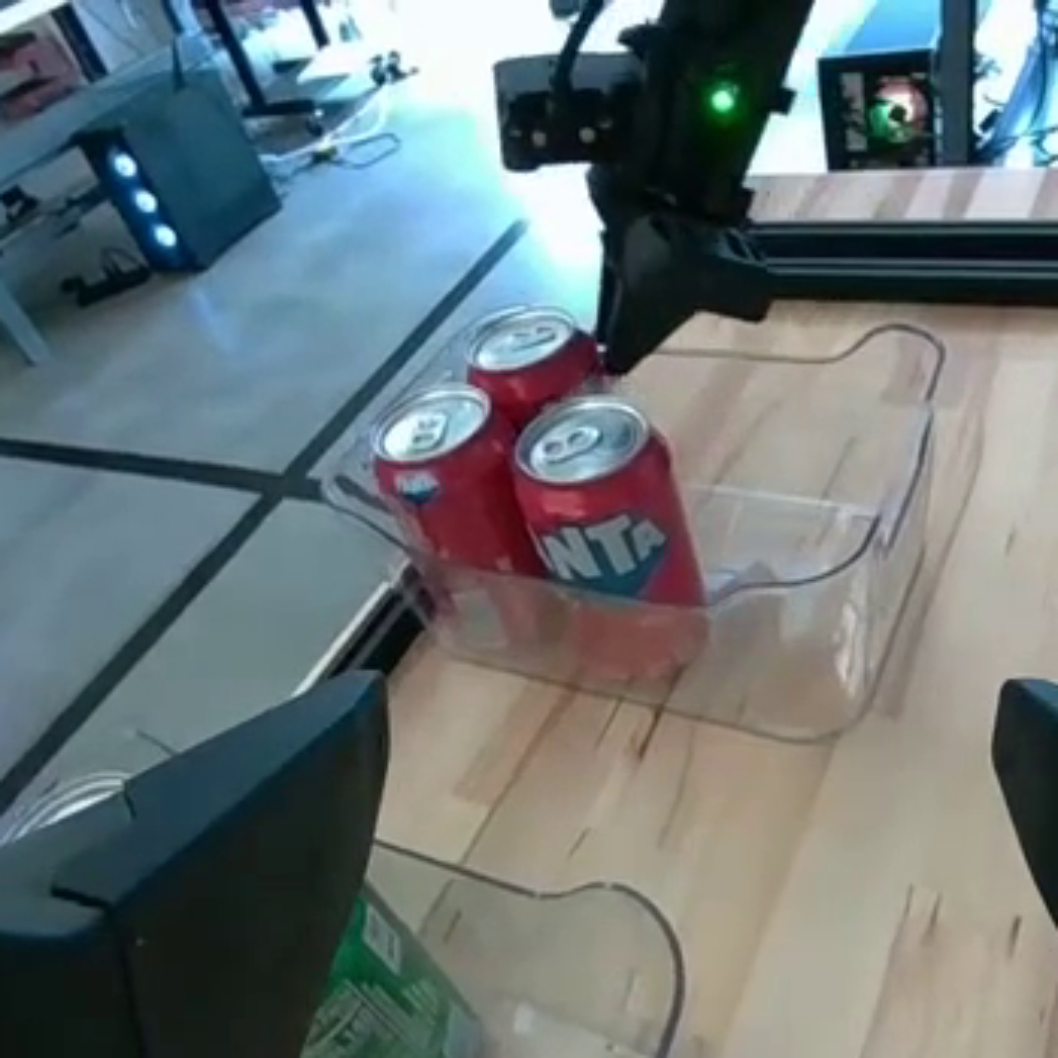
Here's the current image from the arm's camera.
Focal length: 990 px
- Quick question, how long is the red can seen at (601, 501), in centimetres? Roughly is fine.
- 12 cm.
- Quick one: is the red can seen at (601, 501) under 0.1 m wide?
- Yes.
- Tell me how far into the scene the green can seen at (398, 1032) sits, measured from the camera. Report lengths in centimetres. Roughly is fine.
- 29 cm.
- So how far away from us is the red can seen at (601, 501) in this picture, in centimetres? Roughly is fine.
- 38 cm.
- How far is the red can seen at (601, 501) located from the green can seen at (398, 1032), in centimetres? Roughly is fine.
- 19 cm.
